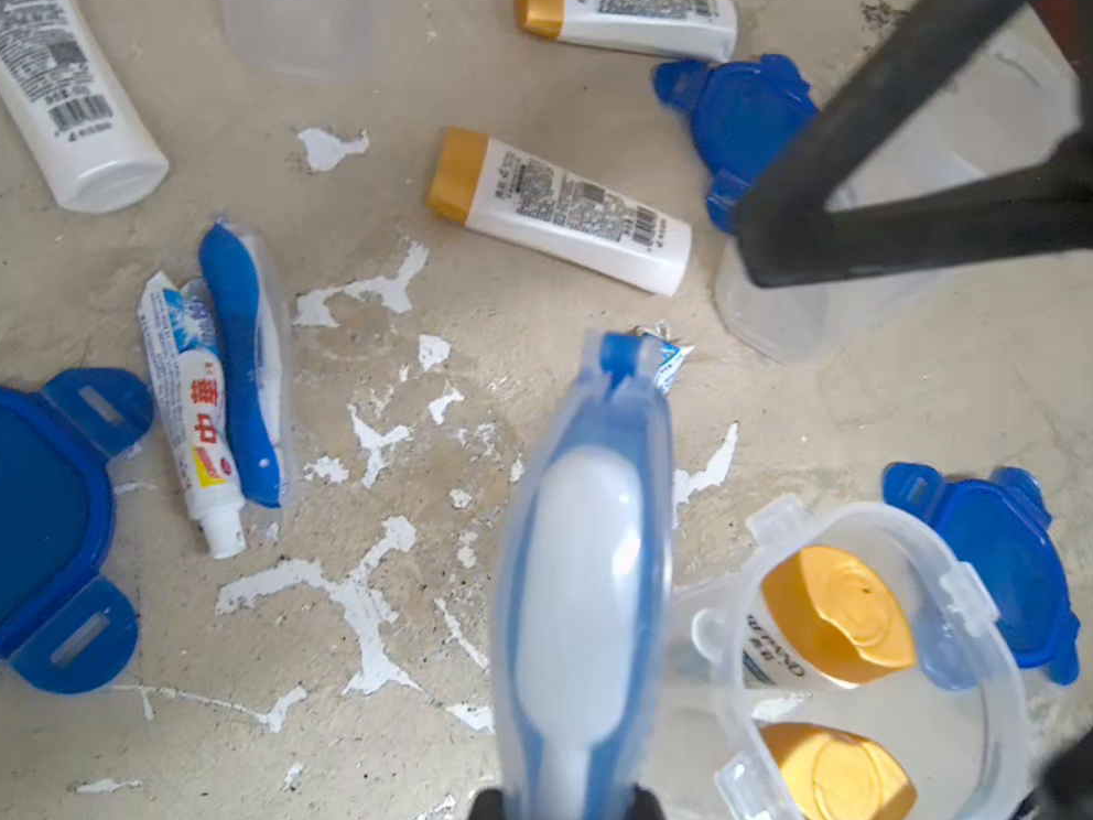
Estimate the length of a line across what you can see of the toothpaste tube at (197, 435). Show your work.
Real size ≈ 9.7 cm
Opposite edges: (170, 280), (218, 556)
Size in pixels = √((218 − 170)² + (556 − 280)²) = 280 px
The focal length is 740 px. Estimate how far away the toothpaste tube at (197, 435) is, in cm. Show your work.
Depth = focal length × real size / size in pixels = 740 × 9.7 / 280 = 25.6 cm
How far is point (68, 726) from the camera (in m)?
0.232
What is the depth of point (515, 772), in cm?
7.8
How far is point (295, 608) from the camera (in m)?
0.263
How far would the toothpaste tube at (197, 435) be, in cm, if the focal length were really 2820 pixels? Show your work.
Depth = focal length × real size / size in pixels = 2820 × 9.7 / 280 = 97.7 cm
